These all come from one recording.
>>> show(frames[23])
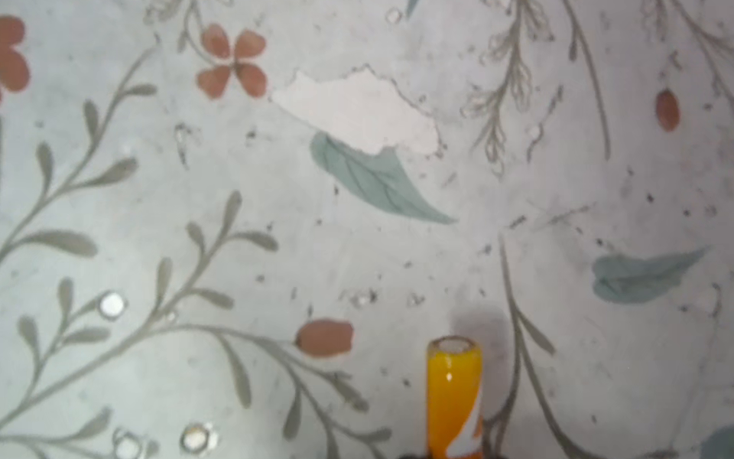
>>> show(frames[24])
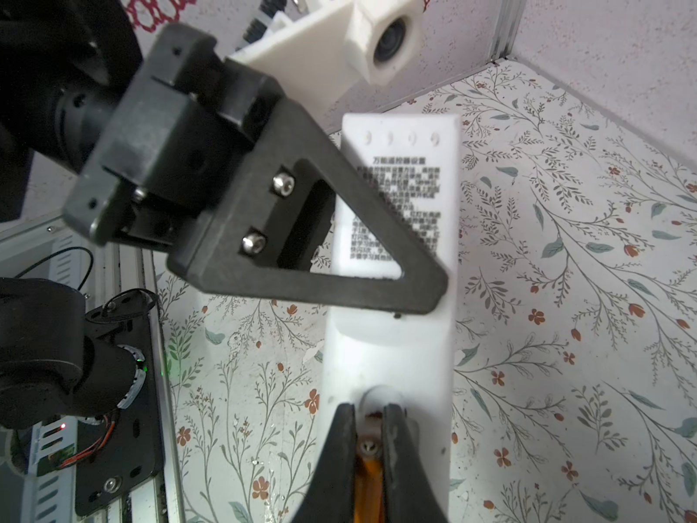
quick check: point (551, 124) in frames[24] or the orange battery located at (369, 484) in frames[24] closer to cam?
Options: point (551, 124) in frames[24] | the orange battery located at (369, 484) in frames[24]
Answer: the orange battery located at (369, 484) in frames[24]
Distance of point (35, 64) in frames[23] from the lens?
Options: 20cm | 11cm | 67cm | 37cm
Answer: 11cm
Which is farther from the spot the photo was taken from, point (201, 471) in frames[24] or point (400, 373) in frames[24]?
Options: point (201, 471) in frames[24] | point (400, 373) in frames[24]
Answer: point (201, 471) in frames[24]
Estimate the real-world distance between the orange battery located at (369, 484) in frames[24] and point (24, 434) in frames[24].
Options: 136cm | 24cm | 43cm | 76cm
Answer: 43cm
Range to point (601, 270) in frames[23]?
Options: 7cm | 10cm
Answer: 10cm
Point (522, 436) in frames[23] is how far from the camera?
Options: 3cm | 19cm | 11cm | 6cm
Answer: 11cm
